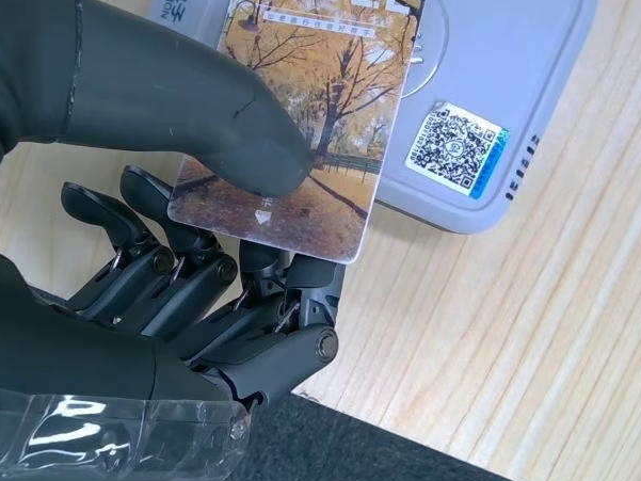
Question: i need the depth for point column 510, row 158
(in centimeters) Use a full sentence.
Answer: Measured from the camera, point column 510, row 158 is 14.5 cm away.

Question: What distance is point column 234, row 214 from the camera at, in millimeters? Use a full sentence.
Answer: Seen from the camera, point column 234, row 214 lies at a depth of 122 mm.

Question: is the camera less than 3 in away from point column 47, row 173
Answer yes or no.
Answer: No.

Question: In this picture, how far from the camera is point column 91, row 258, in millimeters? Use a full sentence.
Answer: The estimated depth of point column 91, row 258 from the camera is 173 mm.

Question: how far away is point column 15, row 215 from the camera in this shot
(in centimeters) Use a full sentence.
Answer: Point column 15, row 215 has a depth from the camera of 17.1 cm.

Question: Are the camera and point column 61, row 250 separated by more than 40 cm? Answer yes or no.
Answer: No.

